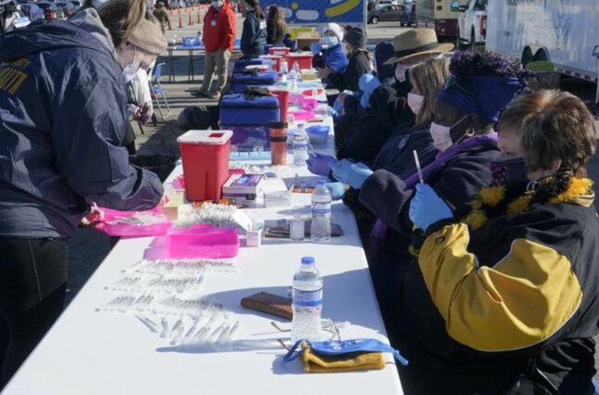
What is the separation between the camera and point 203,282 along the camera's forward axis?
82.1 inches

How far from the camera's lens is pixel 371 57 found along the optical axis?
7.65 metres

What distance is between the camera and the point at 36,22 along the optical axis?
216 centimetres

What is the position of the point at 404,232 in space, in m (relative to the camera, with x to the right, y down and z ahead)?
(0.38, 0.13, 2.37)

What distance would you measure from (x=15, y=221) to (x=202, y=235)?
0.61 metres

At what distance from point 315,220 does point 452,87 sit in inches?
28.3

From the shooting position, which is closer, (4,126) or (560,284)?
(560,284)

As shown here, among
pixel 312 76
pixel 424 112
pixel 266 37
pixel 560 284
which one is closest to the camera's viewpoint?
pixel 560 284

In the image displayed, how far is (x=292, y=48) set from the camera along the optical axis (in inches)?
425

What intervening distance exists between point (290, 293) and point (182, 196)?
0.95 m

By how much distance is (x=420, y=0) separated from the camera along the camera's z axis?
87.2 feet

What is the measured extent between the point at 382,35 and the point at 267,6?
15382 mm

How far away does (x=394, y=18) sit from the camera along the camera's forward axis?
36062mm

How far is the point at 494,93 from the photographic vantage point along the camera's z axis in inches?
96.0

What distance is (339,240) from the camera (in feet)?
8.18

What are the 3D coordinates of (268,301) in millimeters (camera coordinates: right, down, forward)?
(-90, 303, 1911)

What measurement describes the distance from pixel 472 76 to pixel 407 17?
3382 centimetres

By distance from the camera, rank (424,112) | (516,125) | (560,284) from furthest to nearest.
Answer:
(424,112)
(516,125)
(560,284)

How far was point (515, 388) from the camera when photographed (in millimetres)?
1839

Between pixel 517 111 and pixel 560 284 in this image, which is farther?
pixel 517 111

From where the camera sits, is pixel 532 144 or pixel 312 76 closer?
pixel 532 144

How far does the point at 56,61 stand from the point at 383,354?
127 cm

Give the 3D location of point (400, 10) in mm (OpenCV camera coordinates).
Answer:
(5529, -10268, 36188)
